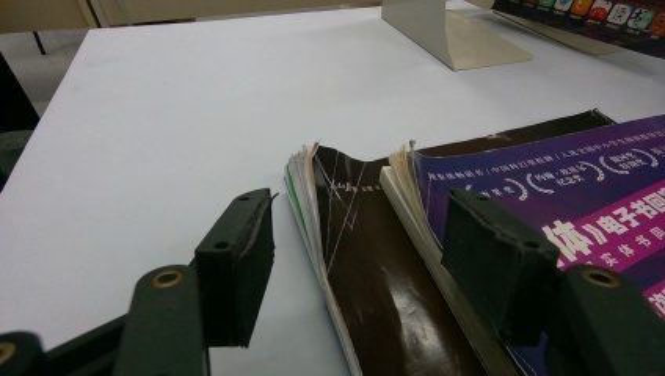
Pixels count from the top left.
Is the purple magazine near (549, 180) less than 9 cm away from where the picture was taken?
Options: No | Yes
No
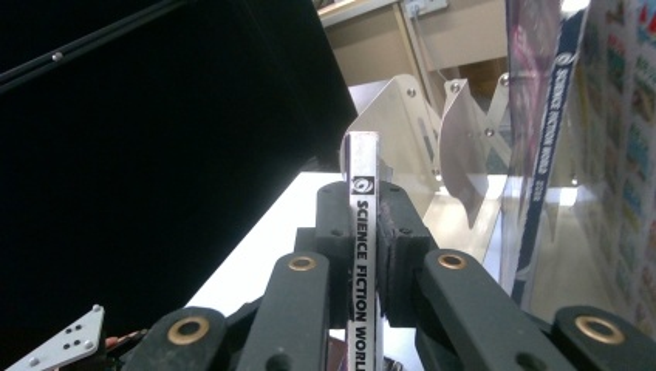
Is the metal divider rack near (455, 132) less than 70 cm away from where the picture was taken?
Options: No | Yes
Yes
